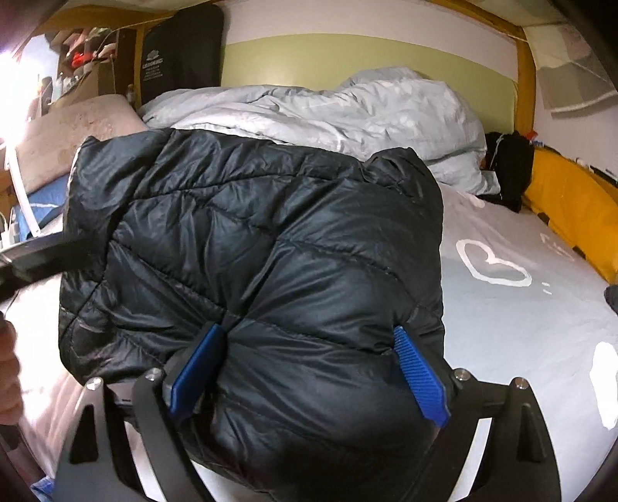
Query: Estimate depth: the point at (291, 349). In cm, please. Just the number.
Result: 10.0
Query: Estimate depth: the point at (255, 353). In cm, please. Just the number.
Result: 10.4
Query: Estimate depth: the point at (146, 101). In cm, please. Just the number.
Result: 84.5
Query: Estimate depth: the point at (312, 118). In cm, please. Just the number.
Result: 64.8
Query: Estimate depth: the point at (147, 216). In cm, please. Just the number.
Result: 12.6
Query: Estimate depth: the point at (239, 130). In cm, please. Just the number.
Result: 60.8
